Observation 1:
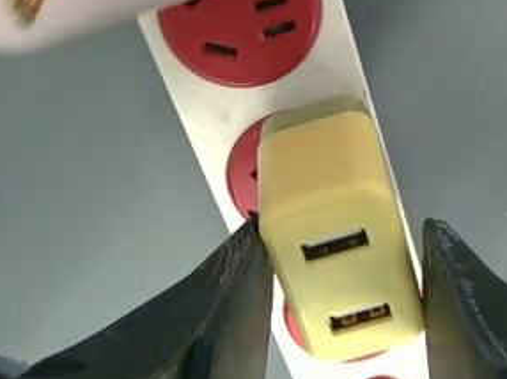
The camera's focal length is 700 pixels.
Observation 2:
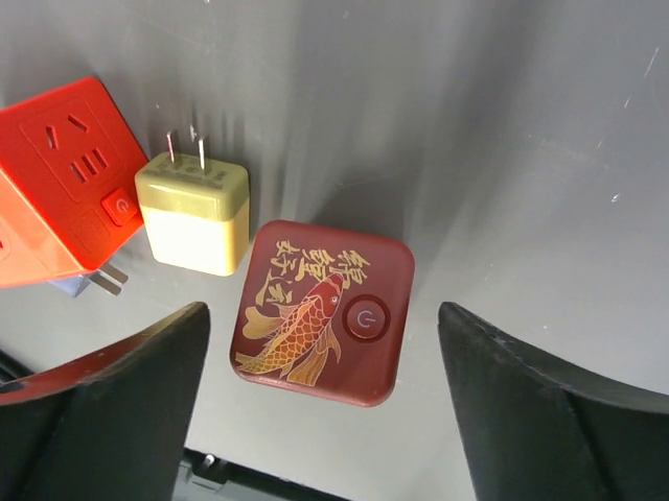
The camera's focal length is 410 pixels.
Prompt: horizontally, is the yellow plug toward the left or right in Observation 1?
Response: Right.

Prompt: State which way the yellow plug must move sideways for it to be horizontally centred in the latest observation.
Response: Right.

